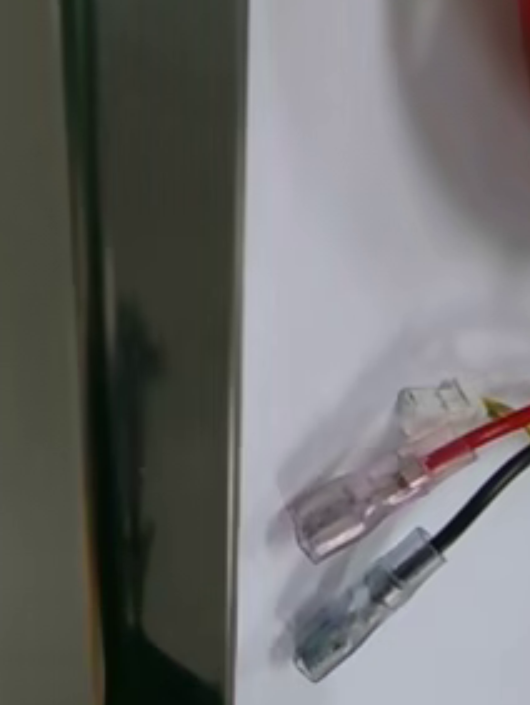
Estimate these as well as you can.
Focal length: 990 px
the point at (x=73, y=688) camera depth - 12.5 cm.
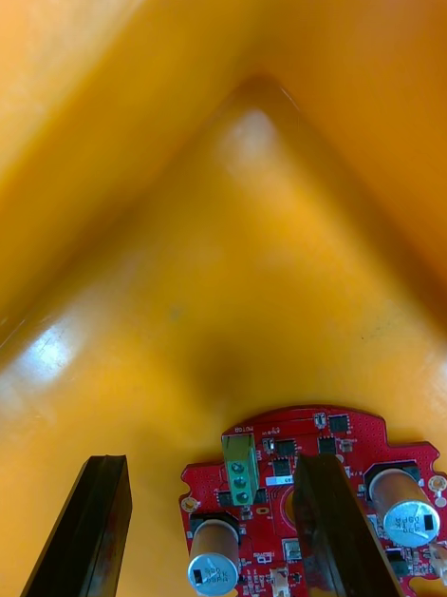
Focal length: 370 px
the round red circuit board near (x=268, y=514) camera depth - 13.3 cm.
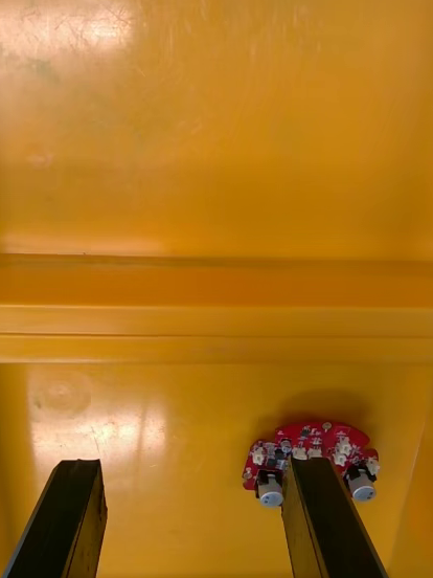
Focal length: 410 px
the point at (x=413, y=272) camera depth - 24.3 cm.
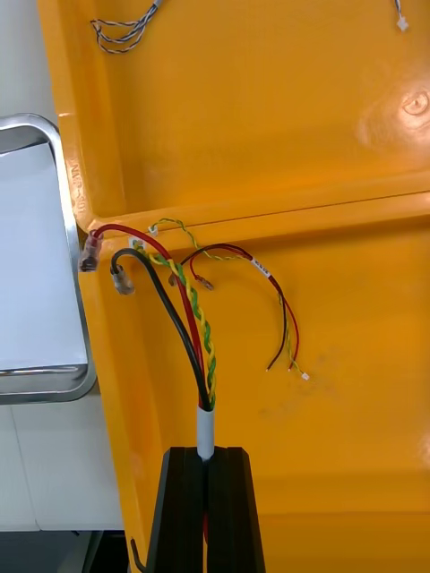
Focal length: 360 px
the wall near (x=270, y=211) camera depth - 24.7 cm.
